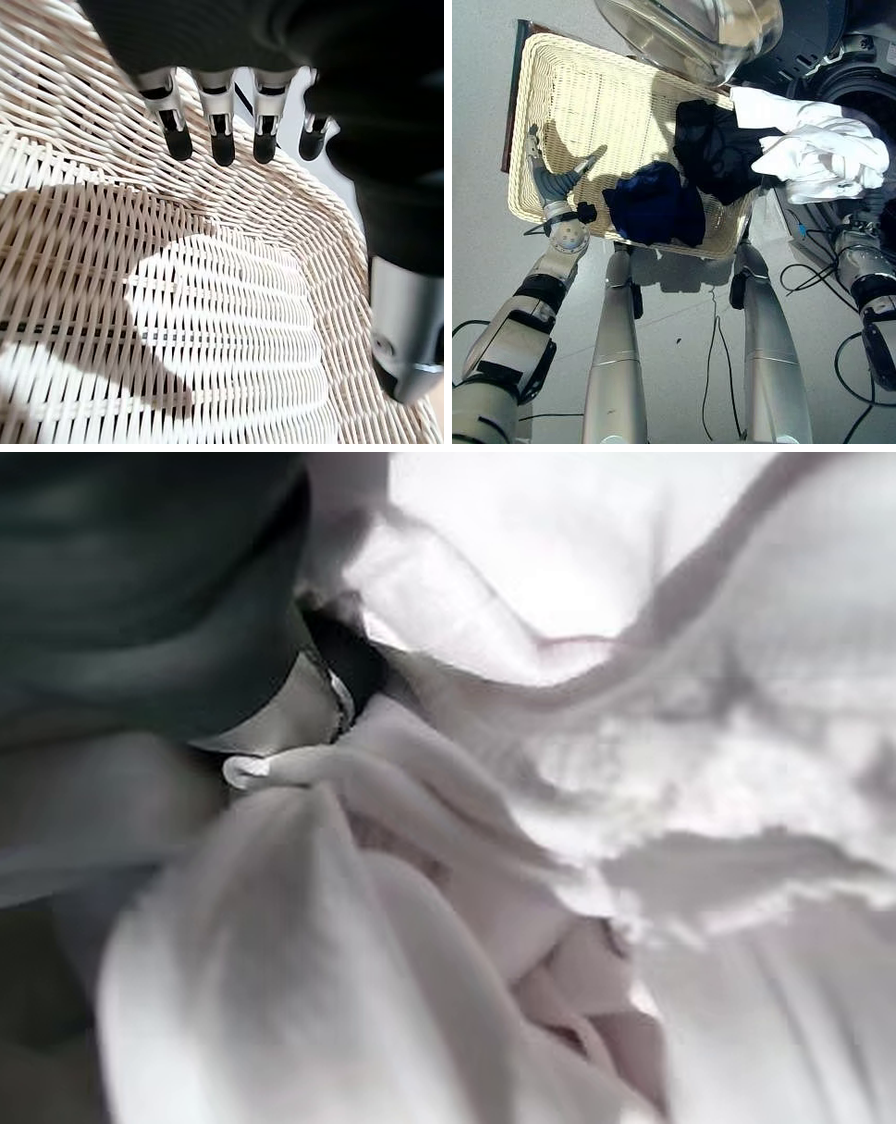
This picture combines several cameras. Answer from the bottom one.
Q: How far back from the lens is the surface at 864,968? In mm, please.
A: I'd estimate 87 mm.
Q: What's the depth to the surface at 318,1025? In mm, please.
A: Close to 68 mm.
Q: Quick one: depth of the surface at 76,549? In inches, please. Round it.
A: Around 2 in.
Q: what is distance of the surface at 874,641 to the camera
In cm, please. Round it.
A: Around 8 cm.
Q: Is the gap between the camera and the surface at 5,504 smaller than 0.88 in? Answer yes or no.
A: No
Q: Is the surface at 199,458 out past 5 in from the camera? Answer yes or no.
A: No
